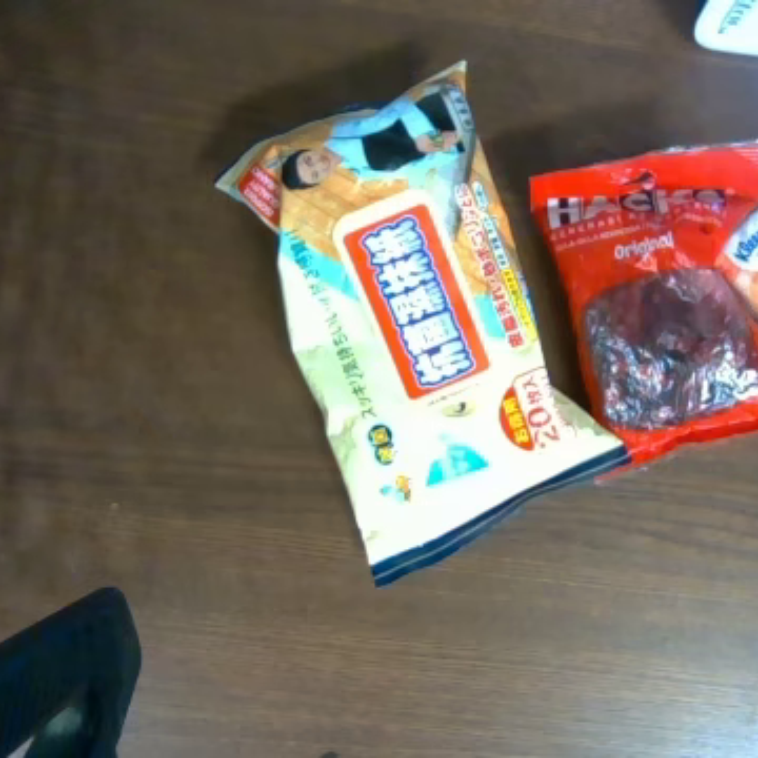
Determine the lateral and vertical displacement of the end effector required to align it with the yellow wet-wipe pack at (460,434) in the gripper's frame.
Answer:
Left: 0.008 m; down: 0.096 m.
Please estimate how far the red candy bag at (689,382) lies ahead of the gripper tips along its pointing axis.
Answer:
0.222 m.
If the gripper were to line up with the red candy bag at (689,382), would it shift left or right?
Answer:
Right.
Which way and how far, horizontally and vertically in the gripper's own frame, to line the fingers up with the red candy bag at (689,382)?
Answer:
Right: 0.101 m; down: 0.072 m.
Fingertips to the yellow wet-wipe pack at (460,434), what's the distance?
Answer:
0.234 m.
